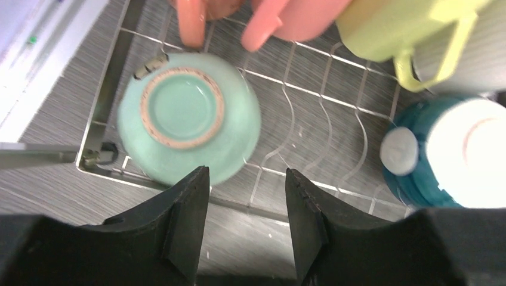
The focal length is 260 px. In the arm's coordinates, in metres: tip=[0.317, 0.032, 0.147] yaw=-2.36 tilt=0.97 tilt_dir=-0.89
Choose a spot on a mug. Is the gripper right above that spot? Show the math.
Mug: pixel (296, 20)
Spot straight below the gripper: (238, 173)
Gap right in the picture ~ 0.043 m
Gap up in the picture ~ 0.122 m
Picture right, in the arm's axes = (cos(yaw), sin(yaw)) = (cos(-2.36), sin(-2.36)) = (-0.710, -0.704)
Picture up, in the arm's axes = (-sin(yaw), cos(yaw)) = (0.704, -0.710)
Move = gap right * picture right + gap up * picture up = 0.043 * (-0.710, -0.704) + 0.122 * (0.704, -0.710) = (0.055, -0.117) m
New position = tip + move = (0.317, 0.032) + (0.055, -0.117) = (0.372, -0.085) m
Distance to move = sqrt(0.055**2 + (-0.117)**2) = 0.129 m
Lined up (within 0.02 m)? 0.129 >= 0.02, so no
